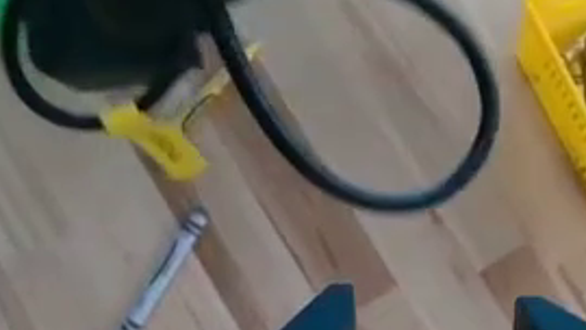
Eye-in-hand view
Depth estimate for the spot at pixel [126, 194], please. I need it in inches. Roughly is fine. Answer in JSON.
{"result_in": 16}
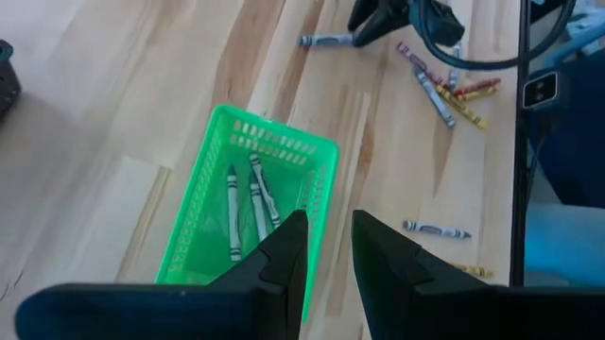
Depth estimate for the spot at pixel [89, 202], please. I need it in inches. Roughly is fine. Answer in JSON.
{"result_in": 10}
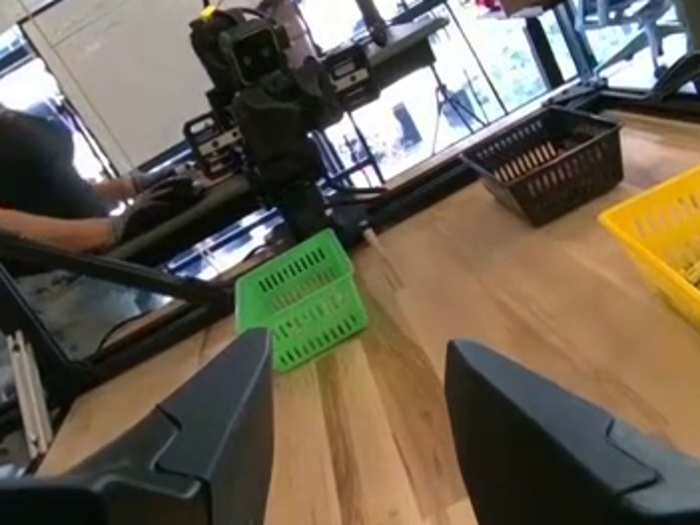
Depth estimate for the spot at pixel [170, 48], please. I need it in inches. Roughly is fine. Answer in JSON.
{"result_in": 122}
